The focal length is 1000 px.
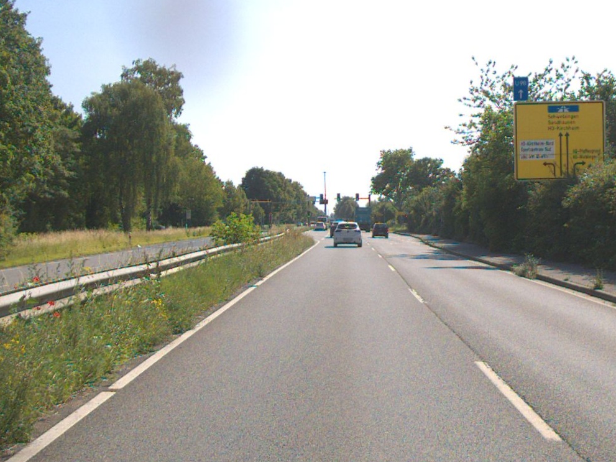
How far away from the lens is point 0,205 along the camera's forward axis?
49789 millimetres

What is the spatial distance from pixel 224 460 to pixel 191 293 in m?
9.50

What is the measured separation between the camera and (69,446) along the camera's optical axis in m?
6.99

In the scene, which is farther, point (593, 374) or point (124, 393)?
point (593, 374)

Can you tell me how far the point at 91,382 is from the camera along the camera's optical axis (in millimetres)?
9139

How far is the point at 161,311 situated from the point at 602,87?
121 ft

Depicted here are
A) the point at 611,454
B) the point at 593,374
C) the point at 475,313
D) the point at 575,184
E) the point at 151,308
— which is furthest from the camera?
the point at 575,184

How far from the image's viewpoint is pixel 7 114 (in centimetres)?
4553

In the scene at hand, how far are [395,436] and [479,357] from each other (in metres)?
4.28

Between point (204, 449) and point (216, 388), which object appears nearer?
point (204, 449)

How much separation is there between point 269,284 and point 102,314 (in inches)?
536

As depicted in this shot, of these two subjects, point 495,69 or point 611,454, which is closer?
point 611,454

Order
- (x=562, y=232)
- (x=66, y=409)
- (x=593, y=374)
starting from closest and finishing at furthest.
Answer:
(x=66, y=409) → (x=593, y=374) → (x=562, y=232)

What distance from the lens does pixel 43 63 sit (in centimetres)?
5141

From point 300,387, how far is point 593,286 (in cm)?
1483

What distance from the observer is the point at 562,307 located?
18366mm

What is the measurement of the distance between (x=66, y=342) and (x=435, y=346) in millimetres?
4837

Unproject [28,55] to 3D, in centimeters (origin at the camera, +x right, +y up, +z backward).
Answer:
(-1361, 817, -4974)

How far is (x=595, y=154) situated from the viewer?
39324 mm

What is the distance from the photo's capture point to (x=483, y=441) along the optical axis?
7110 millimetres

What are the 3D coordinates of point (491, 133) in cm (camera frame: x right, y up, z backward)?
(883, 448, -4786)

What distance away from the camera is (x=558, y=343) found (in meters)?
12.9

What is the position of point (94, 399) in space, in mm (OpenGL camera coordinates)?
(-1819, -1370, -8693)
